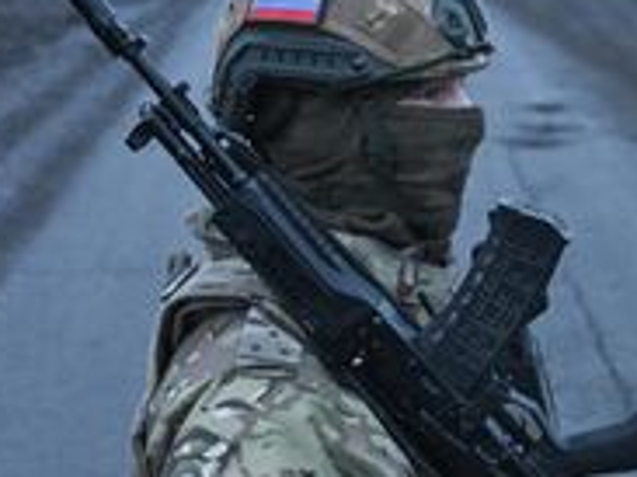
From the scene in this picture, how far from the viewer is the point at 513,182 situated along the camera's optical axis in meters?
9.26

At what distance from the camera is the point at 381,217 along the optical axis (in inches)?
78.4

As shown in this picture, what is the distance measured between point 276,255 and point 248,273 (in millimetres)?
79

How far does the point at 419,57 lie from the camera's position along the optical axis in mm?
1918

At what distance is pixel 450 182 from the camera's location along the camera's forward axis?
2003 millimetres

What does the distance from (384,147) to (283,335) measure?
0.97ft

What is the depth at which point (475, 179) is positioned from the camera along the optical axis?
948cm

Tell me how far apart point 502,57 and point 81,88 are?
3.87m

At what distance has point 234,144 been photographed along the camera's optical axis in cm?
194

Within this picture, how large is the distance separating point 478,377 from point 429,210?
27 centimetres

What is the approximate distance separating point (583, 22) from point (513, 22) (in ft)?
2.43

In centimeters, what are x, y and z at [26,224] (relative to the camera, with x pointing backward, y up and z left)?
(-856, 8, 157)

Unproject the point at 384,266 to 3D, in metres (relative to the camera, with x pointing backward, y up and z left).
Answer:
(-1.97, -0.04, -0.08)

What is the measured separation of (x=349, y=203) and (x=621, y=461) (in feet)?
1.56

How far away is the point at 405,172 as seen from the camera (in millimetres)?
1972

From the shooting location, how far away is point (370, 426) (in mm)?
1810

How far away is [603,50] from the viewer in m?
14.4

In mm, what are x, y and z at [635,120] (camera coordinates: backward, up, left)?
(-11129, 863, -2305)
